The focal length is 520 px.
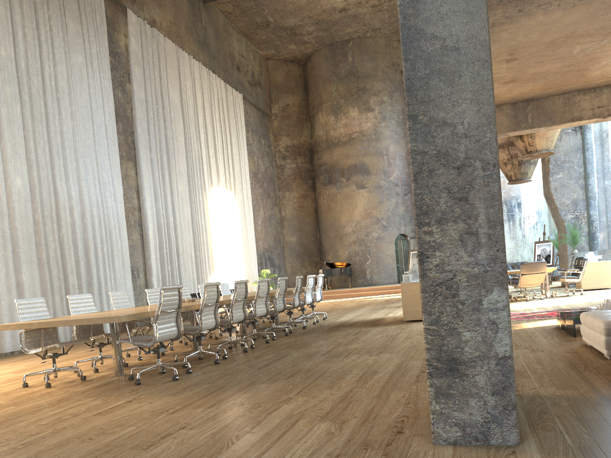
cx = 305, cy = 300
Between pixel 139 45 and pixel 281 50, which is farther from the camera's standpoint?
pixel 281 50

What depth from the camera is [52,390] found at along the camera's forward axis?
18.6ft

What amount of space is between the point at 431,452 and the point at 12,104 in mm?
10900

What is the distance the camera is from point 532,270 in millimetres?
11728

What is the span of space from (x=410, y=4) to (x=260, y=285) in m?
5.79

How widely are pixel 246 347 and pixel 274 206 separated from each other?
59.1ft

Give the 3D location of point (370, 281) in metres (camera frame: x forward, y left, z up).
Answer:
(24.19, -2.99, 0.84)

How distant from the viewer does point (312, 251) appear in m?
26.2

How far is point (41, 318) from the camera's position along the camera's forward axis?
632 cm

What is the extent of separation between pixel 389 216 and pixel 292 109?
23.8ft

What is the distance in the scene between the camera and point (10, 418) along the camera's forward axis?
4.48 meters

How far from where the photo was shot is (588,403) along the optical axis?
3.39 meters

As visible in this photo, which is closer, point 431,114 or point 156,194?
point 431,114

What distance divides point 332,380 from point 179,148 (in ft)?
43.7

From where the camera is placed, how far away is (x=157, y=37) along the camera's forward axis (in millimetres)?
15521

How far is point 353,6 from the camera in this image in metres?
20.8

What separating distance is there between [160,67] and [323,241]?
12.2 metres

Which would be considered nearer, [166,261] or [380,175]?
[166,261]

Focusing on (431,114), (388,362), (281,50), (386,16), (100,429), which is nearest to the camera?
(431,114)

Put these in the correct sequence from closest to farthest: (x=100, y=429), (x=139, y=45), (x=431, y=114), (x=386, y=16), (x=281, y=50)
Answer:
(x=431, y=114)
(x=100, y=429)
(x=139, y=45)
(x=386, y=16)
(x=281, y=50)

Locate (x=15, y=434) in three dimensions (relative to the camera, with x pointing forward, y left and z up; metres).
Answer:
(3.91, 2.17, -1.01)

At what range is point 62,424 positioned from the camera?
4.08 meters

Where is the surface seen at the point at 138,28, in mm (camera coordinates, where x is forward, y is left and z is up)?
(14595, 4659, 7546)
